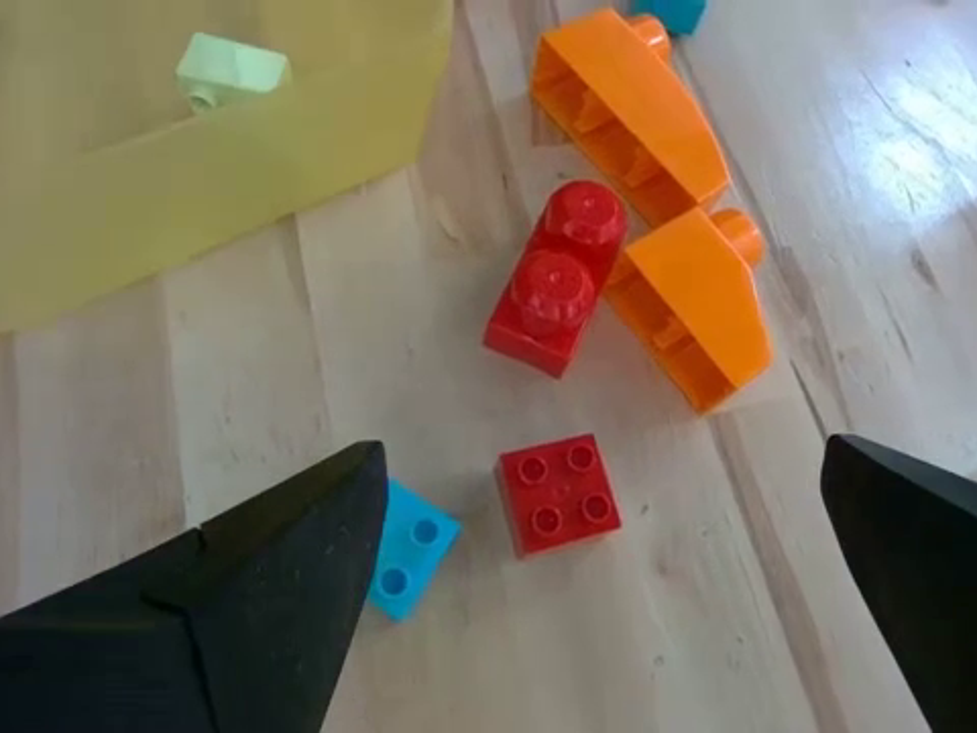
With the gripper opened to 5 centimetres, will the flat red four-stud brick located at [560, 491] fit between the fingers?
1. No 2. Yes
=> 2. Yes
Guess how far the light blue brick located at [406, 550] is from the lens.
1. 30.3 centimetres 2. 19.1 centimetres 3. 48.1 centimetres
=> 2. 19.1 centimetres
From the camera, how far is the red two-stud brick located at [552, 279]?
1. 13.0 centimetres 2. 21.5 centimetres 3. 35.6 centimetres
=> 2. 21.5 centimetres
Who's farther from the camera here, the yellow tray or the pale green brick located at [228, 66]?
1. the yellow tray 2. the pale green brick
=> 2. the pale green brick
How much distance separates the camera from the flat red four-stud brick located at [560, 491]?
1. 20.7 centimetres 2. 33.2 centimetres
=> 1. 20.7 centimetres
